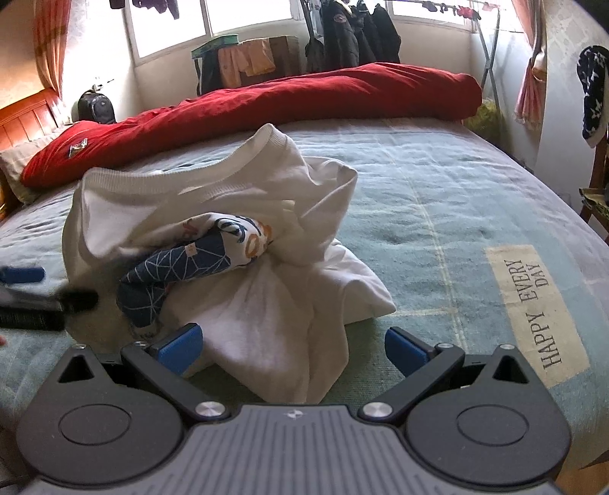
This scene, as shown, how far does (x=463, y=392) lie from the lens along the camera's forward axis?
5.6 centimetres

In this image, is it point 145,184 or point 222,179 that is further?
point 222,179

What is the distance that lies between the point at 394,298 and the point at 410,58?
98.08 inches

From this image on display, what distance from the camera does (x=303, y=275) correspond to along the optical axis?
7.52 inches

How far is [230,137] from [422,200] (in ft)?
1.796

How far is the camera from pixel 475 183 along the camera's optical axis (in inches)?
13.98

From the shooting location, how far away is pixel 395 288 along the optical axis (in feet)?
0.749

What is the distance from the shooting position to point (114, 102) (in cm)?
173.0

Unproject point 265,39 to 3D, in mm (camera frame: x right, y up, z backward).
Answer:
(-186, 1433, -1408)

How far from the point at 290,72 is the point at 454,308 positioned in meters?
1.922

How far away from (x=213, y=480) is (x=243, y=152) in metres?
0.216

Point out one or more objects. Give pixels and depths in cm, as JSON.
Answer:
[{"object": "black backpack", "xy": [95, 106], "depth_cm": 139.5}, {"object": "white sweatshirt", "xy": [243, 198], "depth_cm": 19.7}, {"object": "pale green bedspread", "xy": [437, 198], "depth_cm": 33.0}, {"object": "long red duvet", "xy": [304, 99], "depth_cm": 66.1}]

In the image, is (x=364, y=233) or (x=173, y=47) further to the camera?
(x=173, y=47)

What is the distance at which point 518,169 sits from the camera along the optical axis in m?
0.403

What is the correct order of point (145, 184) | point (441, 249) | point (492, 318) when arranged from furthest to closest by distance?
point (441, 249)
point (492, 318)
point (145, 184)

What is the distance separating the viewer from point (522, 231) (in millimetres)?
259

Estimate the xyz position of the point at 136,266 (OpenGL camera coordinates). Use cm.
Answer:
(-10.4, -0.3, -16.5)

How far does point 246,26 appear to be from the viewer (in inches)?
69.02
